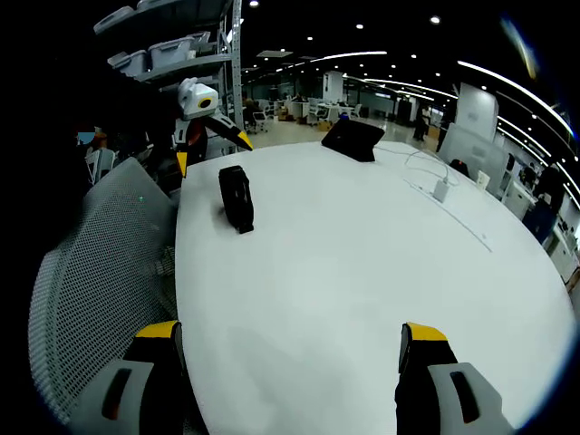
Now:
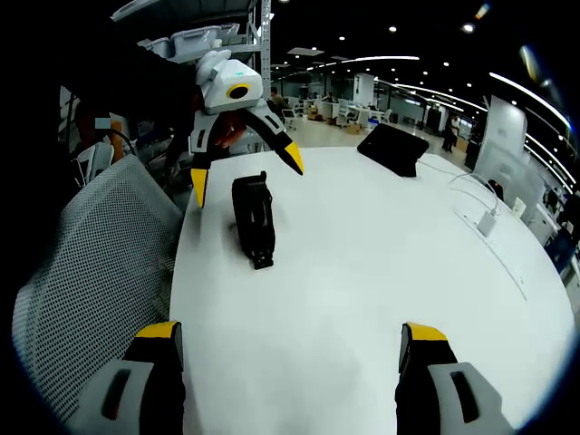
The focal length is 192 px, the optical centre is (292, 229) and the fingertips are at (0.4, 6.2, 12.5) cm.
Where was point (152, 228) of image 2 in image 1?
[154, 219]
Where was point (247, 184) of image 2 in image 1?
[231, 171]
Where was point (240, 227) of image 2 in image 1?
[227, 204]
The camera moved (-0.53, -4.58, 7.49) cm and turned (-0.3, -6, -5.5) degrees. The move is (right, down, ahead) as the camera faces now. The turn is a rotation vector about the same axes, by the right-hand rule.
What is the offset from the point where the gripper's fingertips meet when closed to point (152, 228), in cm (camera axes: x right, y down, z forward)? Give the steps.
Same point in image 1: (154, 219)
Lens distortion: too large to triangulate
Depth by eye ≈ 24.2 cm
Right of the camera ≈ -21.7 cm
Down from the camera ≈ -0.1 cm
From the fingertips = (right, down, depth) − fingertips = (-21.7, -0.1, 24.2) − (0.4, 6.2, 12.5) = (-22.1, -6.3, 11.7) cm
Is that point where the fingertips would close? no
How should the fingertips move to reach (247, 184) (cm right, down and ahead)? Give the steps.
Same point in image 1: (231, 171)
Lens distortion: too large to triangulate
Depth by eye ≈ 21.7 cm
Right of the camera ≈ -5.2 cm
Down from the camera ≈ -5.3 cm
From the fingertips = (right, down, depth) − fingertips = (-5.2, -5.3, 21.7) − (0.4, 6.2, 12.5) = (-5.6, -11.5, 9.2) cm
Is that point where the fingertips would close? no
